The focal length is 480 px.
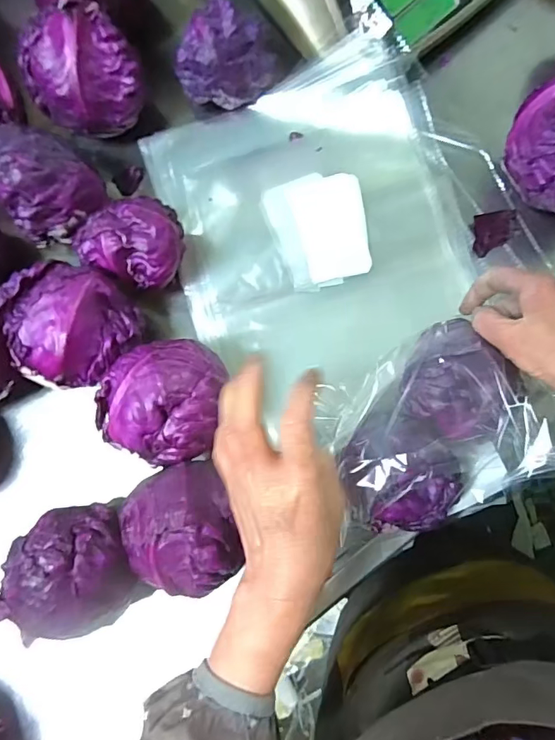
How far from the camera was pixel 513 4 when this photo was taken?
0.542 meters

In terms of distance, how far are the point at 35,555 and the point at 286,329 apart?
0.928ft

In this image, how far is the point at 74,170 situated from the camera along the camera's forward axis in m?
0.442

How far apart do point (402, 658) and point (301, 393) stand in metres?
0.228

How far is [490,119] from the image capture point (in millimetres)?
508

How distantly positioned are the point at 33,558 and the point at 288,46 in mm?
511

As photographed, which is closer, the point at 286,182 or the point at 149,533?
the point at 149,533

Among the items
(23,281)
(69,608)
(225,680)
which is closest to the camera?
(225,680)

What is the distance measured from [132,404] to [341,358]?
206 millimetres

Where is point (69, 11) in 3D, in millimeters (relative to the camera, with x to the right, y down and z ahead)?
(-180, -311, 446)

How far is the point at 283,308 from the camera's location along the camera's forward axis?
18.79 inches

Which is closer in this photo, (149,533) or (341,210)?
(149,533)

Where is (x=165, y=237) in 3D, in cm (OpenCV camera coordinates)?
(-9.7, -11.5, 43.3)

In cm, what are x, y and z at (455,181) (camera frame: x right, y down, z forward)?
(17.6, -18.5, 47.6)

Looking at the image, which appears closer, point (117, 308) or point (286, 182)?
point (117, 308)

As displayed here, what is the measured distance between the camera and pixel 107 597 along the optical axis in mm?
369

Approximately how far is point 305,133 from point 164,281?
21.1 centimetres

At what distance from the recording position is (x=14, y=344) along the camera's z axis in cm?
40.4

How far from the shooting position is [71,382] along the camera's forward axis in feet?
1.410

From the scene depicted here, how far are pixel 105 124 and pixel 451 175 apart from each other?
34.1 cm

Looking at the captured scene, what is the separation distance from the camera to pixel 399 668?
1.086ft

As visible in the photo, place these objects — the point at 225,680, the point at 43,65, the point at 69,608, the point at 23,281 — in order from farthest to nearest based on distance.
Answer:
the point at 43,65 → the point at 23,281 → the point at 69,608 → the point at 225,680

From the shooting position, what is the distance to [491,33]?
530 mm
